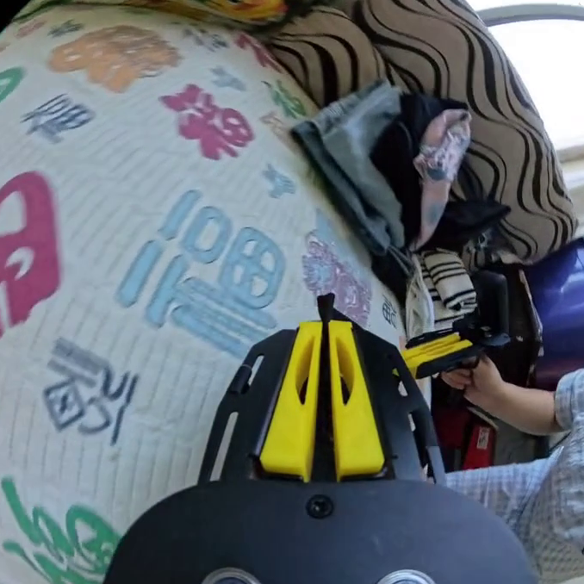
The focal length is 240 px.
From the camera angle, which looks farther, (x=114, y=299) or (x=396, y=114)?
(x=396, y=114)

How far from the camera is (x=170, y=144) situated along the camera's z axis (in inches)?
7.91

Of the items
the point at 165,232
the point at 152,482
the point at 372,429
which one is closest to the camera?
the point at 372,429

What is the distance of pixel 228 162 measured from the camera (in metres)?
0.249

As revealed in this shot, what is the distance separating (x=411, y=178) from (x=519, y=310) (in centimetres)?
59.3

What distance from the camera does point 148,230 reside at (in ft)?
0.564

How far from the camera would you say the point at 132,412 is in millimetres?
128

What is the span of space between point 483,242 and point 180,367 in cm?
91.9

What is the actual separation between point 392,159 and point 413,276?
9.63 inches

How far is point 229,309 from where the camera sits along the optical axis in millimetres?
204

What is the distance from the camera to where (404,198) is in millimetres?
400

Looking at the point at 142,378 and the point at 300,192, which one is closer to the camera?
the point at 142,378

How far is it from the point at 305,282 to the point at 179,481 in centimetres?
22.9

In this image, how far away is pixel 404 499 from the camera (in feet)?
0.125

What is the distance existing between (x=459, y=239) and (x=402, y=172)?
0.655ft

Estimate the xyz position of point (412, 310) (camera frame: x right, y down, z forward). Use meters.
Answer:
(0.248, 0.035, 0.459)

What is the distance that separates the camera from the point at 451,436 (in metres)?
0.841

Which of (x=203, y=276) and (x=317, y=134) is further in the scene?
(x=317, y=134)

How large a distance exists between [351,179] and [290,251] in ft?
0.615

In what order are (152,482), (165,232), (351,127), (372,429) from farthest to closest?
(351,127), (165,232), (152,482), (372,429)

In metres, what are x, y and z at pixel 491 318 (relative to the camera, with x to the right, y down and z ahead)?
(0.258, 0.029, 0.245)

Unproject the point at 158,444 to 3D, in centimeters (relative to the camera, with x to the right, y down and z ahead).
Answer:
(-9.5, 9.9, 13.1)

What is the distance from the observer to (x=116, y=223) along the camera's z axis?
0.155 metres
